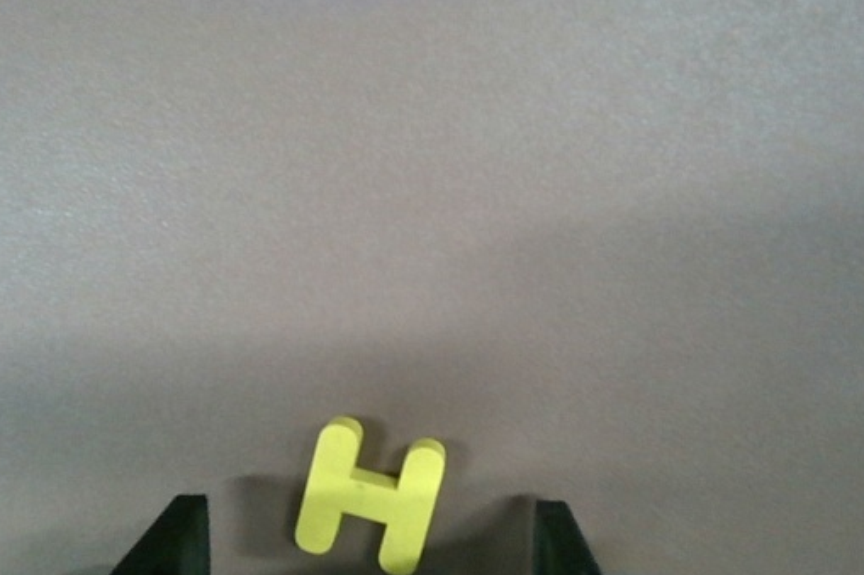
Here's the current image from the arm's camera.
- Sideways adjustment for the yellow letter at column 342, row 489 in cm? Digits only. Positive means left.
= 0.6
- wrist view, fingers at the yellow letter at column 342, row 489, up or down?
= up
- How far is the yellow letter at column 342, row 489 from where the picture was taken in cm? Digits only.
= 14.9
